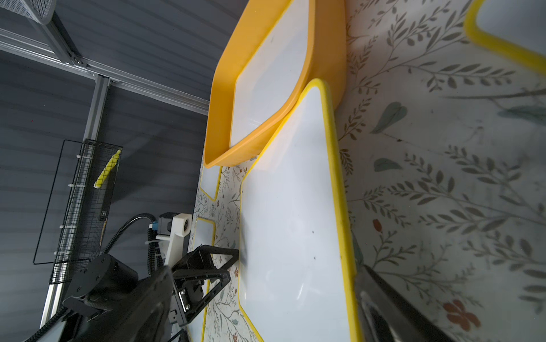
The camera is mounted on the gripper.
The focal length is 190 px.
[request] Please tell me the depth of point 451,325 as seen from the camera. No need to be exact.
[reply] Around 12 centimetres.
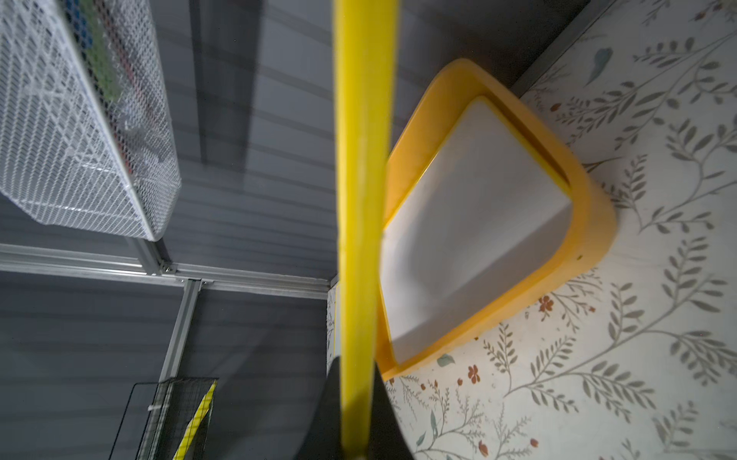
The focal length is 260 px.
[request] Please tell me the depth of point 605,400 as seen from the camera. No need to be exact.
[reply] Around 18 centimetres.
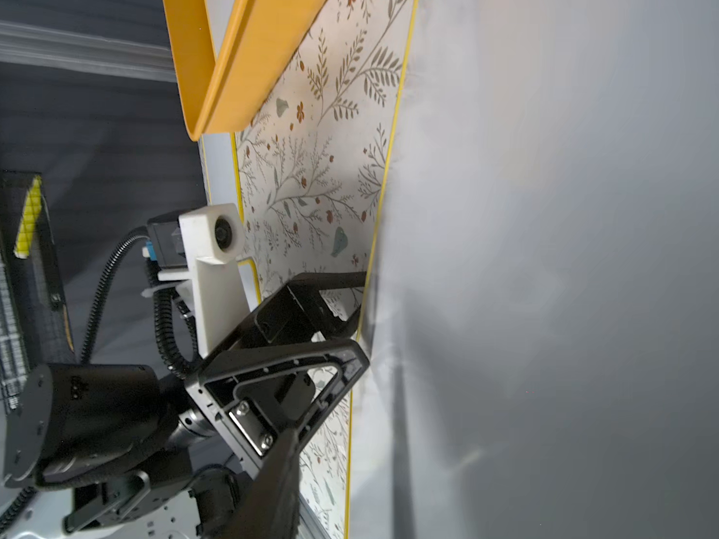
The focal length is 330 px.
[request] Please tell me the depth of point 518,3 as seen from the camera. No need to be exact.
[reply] Around 14 centimetres.
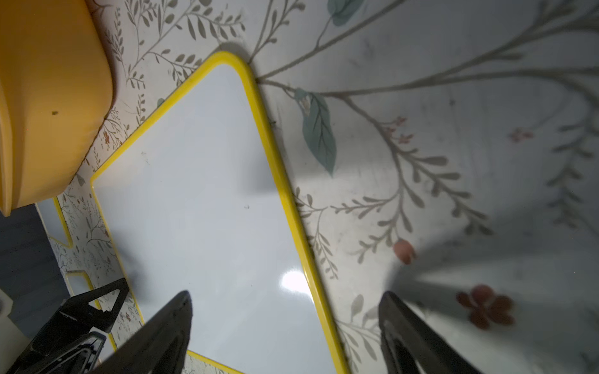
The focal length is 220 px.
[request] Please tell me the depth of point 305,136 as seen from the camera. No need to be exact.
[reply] Around 10 centimetres.
